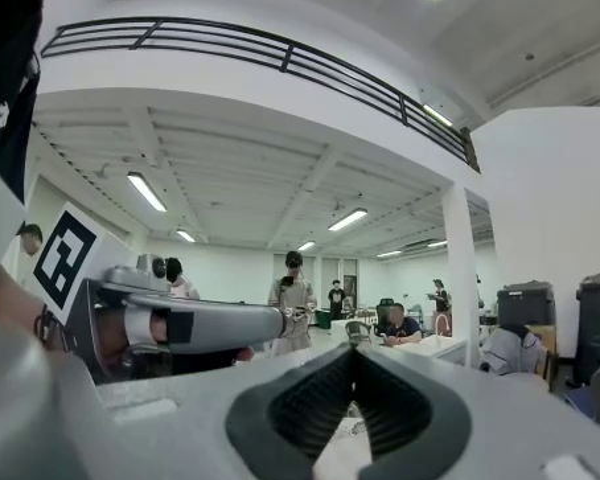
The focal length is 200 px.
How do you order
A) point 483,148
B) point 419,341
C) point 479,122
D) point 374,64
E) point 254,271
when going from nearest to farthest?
point 419,341, point 483,148, point 374,64, point 479,122, point 254,271

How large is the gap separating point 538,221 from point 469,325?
64.07 inches

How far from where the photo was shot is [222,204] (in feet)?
11.960

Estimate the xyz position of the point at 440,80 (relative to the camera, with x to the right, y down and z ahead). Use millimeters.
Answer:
(2512, -3231, 2620)

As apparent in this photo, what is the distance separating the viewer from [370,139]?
1537 millimetres

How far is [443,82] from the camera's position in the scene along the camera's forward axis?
265.5 cm

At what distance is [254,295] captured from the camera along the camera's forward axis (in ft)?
19.172

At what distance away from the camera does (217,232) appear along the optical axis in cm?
542.8

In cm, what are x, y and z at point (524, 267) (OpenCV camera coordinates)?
(269.1, 33.9, 144.1)

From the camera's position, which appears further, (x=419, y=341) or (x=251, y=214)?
(x=251, y=214)

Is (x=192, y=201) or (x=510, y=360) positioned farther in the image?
(x=192, y=201)

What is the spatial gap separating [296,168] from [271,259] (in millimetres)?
4063

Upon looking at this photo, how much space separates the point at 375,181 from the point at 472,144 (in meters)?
1.958

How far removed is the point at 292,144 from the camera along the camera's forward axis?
6.667ft

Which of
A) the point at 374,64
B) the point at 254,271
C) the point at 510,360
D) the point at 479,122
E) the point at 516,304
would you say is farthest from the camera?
the point at 254,271

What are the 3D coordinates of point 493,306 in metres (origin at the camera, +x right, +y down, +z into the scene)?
(2.949, 1.062, 2.059)

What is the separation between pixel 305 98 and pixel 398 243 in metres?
4.791

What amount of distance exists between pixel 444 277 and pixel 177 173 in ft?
20.999

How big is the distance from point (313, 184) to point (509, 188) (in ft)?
8.948

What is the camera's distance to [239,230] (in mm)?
5198

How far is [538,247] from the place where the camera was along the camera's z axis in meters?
1.286

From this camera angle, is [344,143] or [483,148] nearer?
[344,143]

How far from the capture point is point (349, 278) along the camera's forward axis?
5750 millimetres
